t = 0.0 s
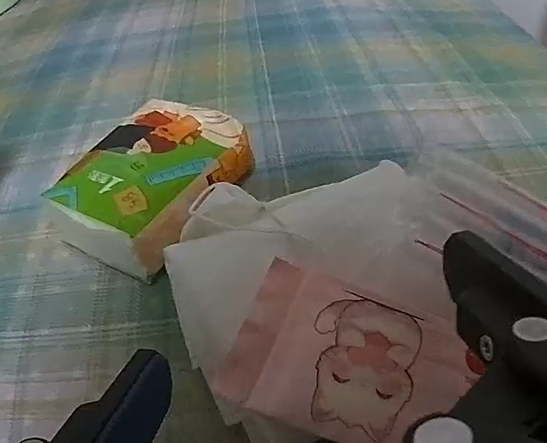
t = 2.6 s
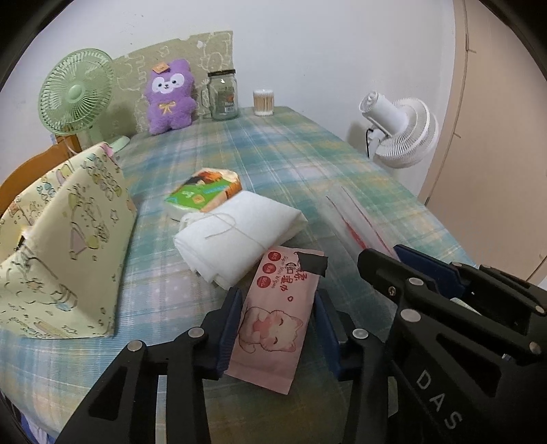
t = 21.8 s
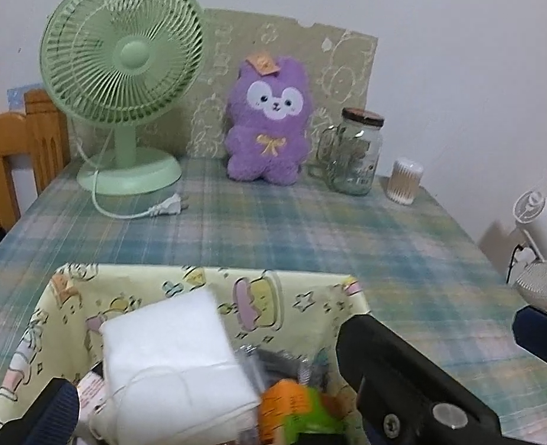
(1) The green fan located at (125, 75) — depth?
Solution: The camera is 0.385 m from the green fan located at (125, 75).
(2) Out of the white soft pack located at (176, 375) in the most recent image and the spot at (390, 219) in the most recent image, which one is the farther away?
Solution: It's the spot at (390, 219) in the most recent image.
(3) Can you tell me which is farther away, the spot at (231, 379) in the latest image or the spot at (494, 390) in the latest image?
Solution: The farther one is the spot at (494, 390) in the latest image.
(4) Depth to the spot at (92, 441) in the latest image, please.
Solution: Roughly 0.153 m.
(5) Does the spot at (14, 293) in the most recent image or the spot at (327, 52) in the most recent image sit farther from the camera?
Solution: The spot at (327, 52) in the most recent image is deeper.
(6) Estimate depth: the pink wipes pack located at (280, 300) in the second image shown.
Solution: I'd estimate 0.116 m.
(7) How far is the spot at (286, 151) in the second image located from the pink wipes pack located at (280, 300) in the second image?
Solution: It's about 0.257 m.
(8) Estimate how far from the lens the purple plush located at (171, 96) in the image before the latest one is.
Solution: Around 0.390 m.
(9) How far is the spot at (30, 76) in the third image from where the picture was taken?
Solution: Estimated at 0.521 m.
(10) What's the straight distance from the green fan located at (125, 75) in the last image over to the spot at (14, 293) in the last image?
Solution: 0.278 m
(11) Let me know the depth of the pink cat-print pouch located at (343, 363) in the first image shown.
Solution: Looks like 0.106 m.
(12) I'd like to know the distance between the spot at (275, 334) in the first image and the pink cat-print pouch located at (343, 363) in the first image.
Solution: approx 0.017 m
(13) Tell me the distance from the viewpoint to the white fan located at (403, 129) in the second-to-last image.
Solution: Around 0.520 m.
